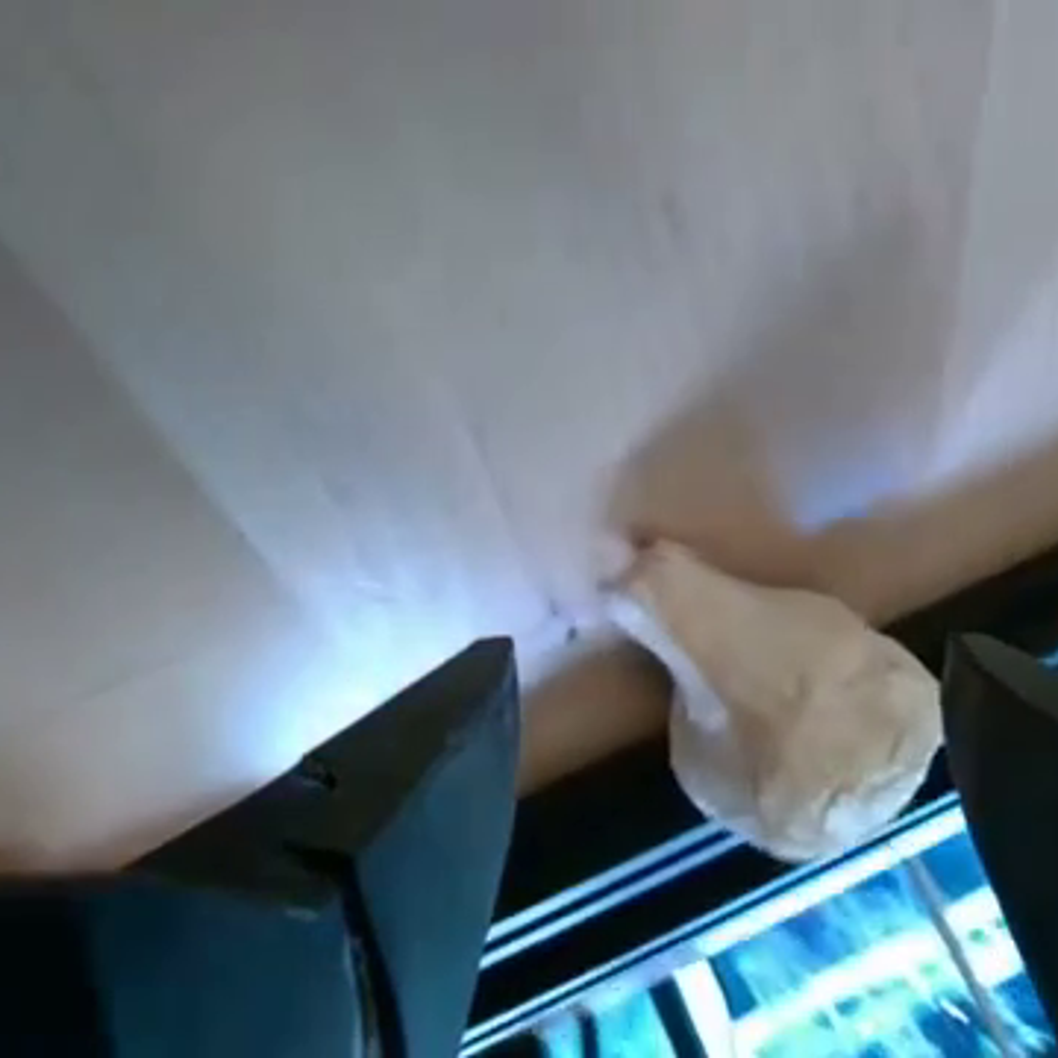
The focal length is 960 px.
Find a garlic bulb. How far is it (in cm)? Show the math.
Pixel: (794, 721)
Endpoints: (606, 601), (909, 797)
Apparent size = √((909 − 606)² + (797 − 601)²) = 361 px
Actual size ≈ 5.7 cm
Depth = focal length × actual size ÷ apparent size = 960 × 5.7 ÷ 361 = 15.2 cm
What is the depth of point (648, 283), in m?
0.107
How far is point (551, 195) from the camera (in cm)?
9.4
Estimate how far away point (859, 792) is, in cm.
14.7
